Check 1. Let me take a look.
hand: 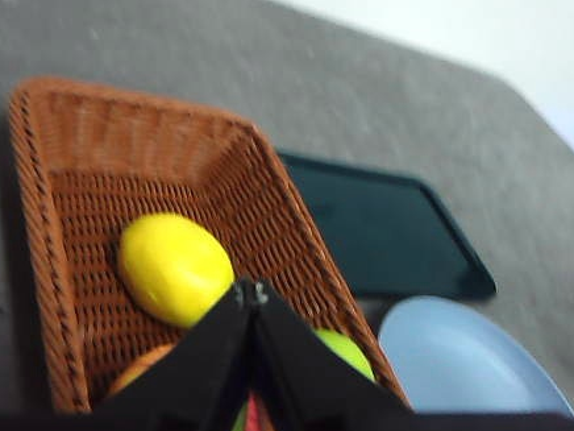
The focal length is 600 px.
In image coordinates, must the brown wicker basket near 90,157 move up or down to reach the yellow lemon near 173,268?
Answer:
Down.
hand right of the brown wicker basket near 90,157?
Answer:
Yep.
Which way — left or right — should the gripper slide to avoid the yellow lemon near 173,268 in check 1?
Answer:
Right.
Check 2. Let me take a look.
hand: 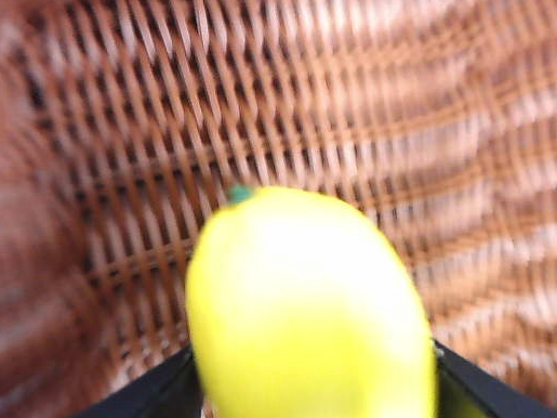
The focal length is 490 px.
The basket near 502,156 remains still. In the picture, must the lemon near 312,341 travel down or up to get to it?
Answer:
Up.
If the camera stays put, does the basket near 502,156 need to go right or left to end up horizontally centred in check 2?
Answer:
Left.
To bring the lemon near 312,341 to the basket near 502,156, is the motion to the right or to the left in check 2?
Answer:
Right.
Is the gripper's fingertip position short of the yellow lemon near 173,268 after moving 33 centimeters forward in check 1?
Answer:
Nope.
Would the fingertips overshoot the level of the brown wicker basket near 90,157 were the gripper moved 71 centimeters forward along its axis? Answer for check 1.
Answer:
Yep.
